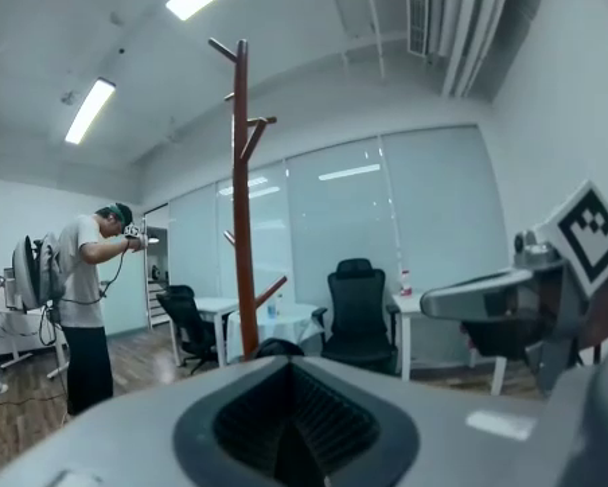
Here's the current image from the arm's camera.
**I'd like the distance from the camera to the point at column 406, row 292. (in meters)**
The camera is 1.624 m from the point at column 406, row 292.

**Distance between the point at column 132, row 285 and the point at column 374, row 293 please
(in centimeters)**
roughly 417.2 cm

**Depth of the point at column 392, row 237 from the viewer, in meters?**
It's about 2.003 m away.

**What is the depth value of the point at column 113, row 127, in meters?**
2.180 m, roughly.

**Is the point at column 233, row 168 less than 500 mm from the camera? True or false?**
True

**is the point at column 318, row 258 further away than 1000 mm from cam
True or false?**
True

